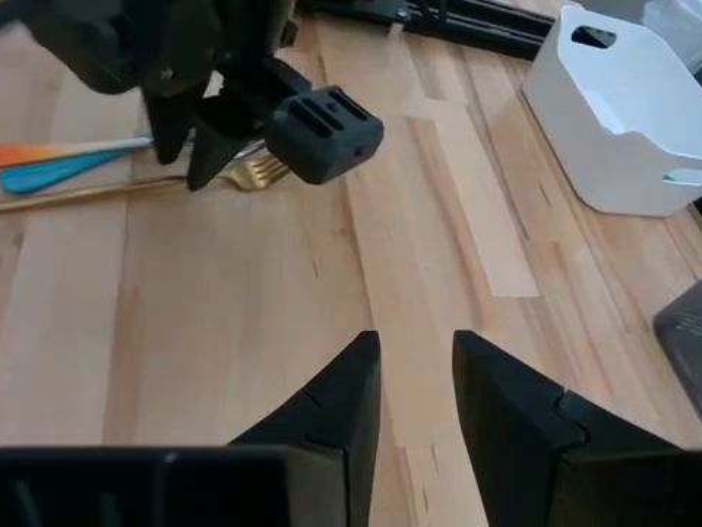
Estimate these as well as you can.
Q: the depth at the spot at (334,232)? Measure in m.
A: 0.314m.
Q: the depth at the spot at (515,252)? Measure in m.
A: 0.355m.
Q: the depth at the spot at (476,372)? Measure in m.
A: 0.088m.
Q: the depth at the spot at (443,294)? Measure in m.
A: 0.312m.
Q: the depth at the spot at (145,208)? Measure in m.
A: 0.282m.
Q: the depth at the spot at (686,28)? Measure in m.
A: 1.739m.
